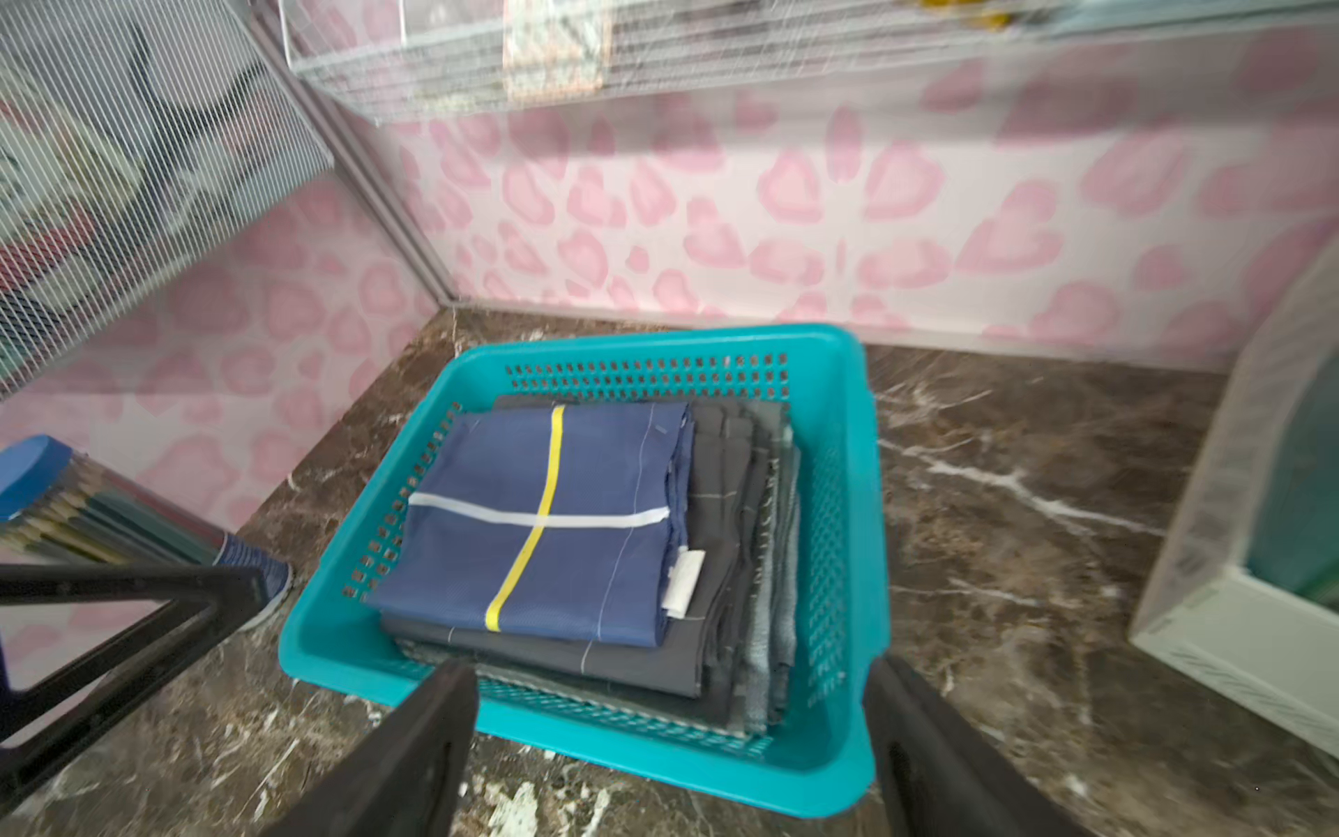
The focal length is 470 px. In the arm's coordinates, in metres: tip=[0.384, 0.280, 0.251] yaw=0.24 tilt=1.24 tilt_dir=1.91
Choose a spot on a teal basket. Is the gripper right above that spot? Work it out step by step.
Teal basket: at (802, 771)
Where the gripper would land: (752, 792)
Gap right in the image: about 0.020 m
Gap up in the image: about 0.006 m
Image right, in the arm's axes = (cos(yaw), sin(yaw)) = (cos(0.24), sin(0.24)) = (0.971, 0.238)
Image up, in the arm's axes = (-sin(yaw), cos(yaw)) = (-0.238, 0.971)
Move = gap right * image right + gap up * image up = 0.020 * (0.971, 0.238) + 0.006 * (-0.238, 0.971) = (0.018, 0.011) m
Goal = tip + move = (0.384, 0.280) + (0.018, 0.011) = (0.402, 0.291) m
Length of the move = sqrt(0.018^2 + 0.011^2) = 0.021 m
Lined up (within 0.02 m)? 0.021 >= 0.02, so no
